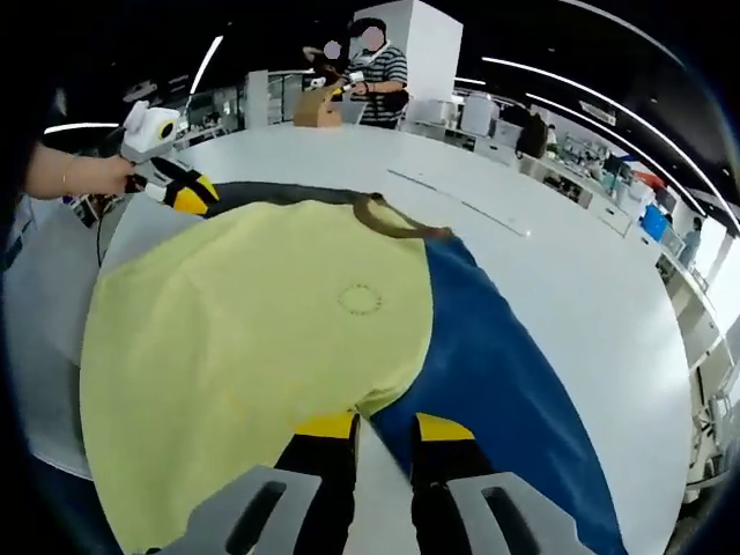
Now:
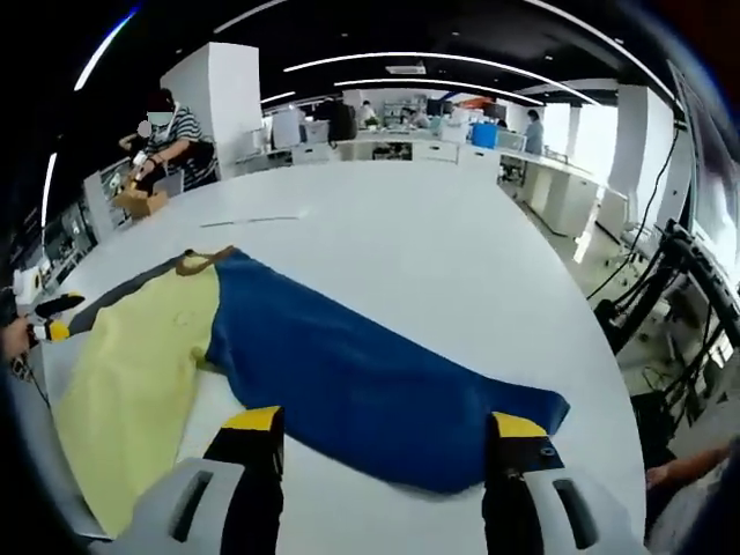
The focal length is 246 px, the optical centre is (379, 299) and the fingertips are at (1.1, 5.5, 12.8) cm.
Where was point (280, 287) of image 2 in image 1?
[513, 334]
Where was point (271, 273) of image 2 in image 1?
[506, 309]
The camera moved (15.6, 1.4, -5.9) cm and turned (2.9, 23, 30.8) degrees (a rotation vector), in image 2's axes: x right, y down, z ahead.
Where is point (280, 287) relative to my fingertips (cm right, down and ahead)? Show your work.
Match in image 1: (513, 334)
Lens distortion: too large to triangulate
Depth by eye ≈ 26.4 cm
Right of the camera ≈ -11.4 cm
Down from the camera ≈ -1.4 cm
From the fingertips = (right, down, depth) - fingertips = (-11.4, -1.4, 26.4) - (1.1, 5.5, 12.8) = (-12.5, -6.9, 13.6) cm
Is that point where the fingertips would close? no
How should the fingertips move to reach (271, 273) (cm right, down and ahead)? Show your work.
Match in image 1: (506, 309)
Lens distortion: too large to triangulate
Depth by eye ≈ 28.5 cm
Right of the camera ≈ -13.6 cm
Down from the camera ≈ -3.3 cm
From the fingertips = (right, down, depth) - fingertips = (-13.6, -3.3, 28.5) - (1.1, 5.5, 12.8) = (-14.7, -8.8, 15.7) cm
Is that point where the fingertips would close? no
